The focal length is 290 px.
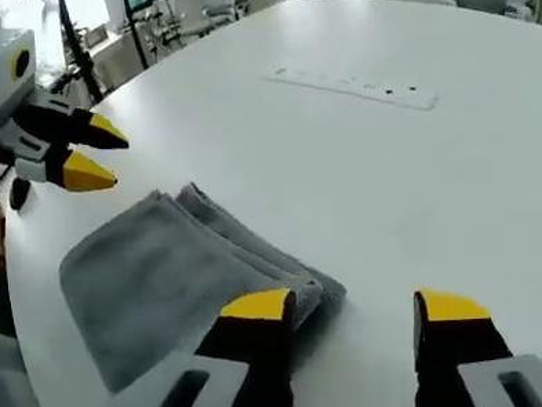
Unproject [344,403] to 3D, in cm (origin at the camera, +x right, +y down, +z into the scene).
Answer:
(3.5, 12.7, 14.8)

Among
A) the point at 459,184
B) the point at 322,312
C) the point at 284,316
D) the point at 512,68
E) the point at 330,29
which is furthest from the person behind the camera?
the point at 330,29

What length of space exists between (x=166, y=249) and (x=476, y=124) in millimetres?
337

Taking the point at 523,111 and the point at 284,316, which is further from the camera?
the point at 523,111

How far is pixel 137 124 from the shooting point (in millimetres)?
481

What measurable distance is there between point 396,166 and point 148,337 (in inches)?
10.10

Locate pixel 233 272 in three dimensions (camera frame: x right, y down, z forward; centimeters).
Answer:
(-2.7, 4.7, 19.6)

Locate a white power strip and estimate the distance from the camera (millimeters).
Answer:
[353,87], 368 millimeters

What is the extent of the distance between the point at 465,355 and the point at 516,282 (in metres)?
0.153

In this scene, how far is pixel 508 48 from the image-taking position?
355 mm

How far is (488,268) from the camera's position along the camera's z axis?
0.543 feet

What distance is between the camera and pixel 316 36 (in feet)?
1.803

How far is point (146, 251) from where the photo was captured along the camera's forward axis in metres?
0.222

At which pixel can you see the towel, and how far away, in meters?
(173, 275), 0.207 meters

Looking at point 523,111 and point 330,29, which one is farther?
point 330,29

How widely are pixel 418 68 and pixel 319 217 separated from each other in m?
0.303

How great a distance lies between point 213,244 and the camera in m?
0.216

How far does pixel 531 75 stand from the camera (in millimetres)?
287

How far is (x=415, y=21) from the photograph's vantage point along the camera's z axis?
1.696 feet
